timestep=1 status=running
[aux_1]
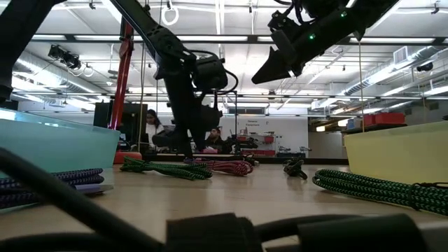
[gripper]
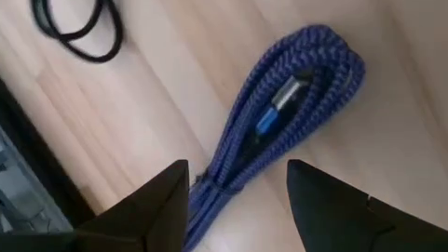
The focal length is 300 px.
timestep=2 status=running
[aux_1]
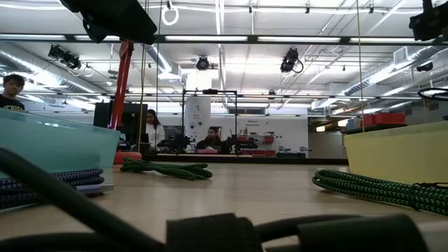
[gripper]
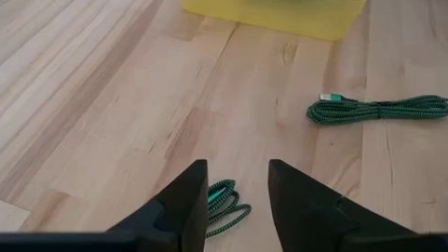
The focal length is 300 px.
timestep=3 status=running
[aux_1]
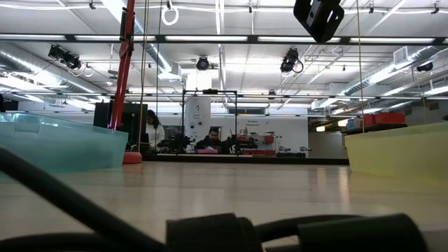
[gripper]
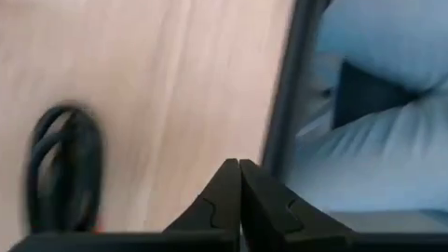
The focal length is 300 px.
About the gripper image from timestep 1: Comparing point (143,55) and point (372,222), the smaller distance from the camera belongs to point (372,222).
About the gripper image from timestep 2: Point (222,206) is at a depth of 0.27 metres.
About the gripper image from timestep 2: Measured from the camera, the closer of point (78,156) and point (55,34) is point (78,156).
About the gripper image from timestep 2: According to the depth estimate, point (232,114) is 0.34 metres from the camera.
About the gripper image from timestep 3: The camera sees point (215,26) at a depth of 0.16 metres.
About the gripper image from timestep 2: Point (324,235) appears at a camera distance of 0.07 metres.
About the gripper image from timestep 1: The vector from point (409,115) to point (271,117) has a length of 0.04 metres.
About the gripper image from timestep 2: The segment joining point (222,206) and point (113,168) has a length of 0.11 metres.
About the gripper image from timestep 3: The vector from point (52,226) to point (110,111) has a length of 0.06 metres.
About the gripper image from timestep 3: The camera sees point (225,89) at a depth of 0.16 metres.
